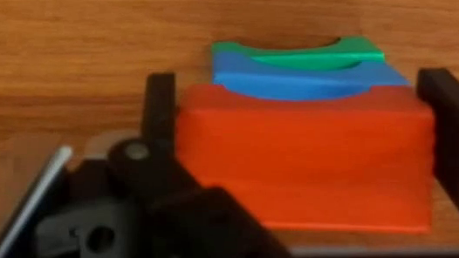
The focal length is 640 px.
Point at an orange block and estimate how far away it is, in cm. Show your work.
Location: (320, 163)
Edges: (302, 229), (305, 101)
Span in the image = √((305 − 302)² + (229 − 101)²) = 128 px
Physical span ≈ 3.1 cm
Depth = focal length × physical span / span in the image = 640 × 3.1 / 128 = 15.5 cm
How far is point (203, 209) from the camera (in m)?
0.10
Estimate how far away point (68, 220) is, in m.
0.11
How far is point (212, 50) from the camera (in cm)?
24.3
